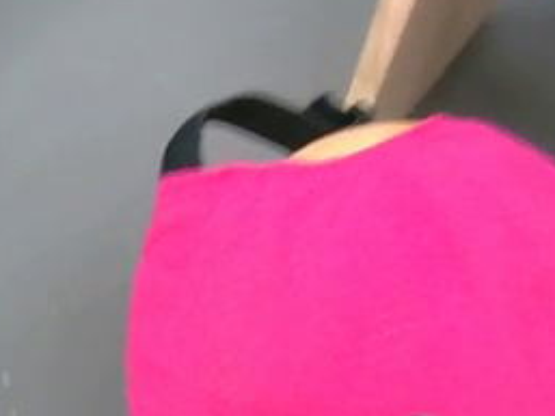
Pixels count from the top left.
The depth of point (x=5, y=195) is 19 inches.
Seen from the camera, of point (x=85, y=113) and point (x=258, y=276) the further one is point (x=85, y=113).
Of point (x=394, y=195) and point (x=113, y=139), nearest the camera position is point (x=394, y=195).
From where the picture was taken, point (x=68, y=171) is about 20 inches away.
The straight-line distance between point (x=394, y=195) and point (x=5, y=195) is 12 inches.
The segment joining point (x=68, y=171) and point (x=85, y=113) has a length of 2 inches.
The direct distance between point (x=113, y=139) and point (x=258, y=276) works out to 12 inches.
